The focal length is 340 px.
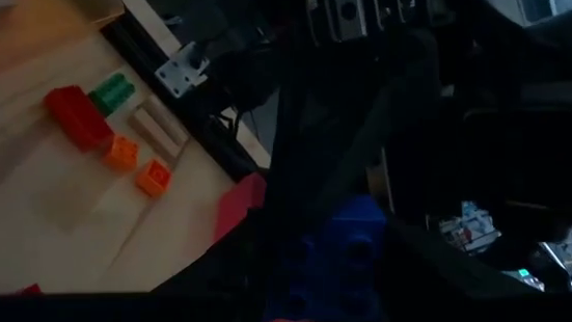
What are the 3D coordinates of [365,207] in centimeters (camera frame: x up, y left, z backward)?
(-1.4, -2.3, -9.8)

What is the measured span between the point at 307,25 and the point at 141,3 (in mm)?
557

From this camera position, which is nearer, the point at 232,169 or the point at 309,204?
the point at 309,204

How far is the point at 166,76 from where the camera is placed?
1.694ft

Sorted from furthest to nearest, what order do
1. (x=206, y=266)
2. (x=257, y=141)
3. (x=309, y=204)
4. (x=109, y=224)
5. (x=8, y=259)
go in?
(x=257, y=141) → (x=109, y=224) → (x=8, y=259) → (x=309, y=204) → (x=206, y=266)

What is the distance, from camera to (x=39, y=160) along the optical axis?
0.314 meters

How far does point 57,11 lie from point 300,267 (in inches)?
18.98

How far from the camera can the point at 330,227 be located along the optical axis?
0.087 m

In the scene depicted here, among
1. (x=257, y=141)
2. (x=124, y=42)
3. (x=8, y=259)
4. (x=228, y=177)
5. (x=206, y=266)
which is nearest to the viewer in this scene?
(x=206, y=266)

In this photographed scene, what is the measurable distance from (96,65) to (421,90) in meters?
0.442

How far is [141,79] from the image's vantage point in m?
0.497

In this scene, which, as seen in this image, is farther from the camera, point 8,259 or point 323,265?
point 8,259

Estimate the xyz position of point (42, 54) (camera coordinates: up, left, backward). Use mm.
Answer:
(116, 266, -369)

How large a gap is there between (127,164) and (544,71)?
0.379 meters

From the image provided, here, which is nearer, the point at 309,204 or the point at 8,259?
the point at 309,204

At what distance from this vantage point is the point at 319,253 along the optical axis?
8.8cm

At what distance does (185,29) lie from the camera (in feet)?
8.195

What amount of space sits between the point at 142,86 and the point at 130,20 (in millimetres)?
112

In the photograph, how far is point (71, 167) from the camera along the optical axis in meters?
0.339

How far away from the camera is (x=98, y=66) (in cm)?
43.4

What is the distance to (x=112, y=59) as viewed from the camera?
46.5 cm

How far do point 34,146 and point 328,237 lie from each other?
338mm

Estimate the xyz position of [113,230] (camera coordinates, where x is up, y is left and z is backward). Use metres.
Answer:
(-0.072, 0.178, -0.348)
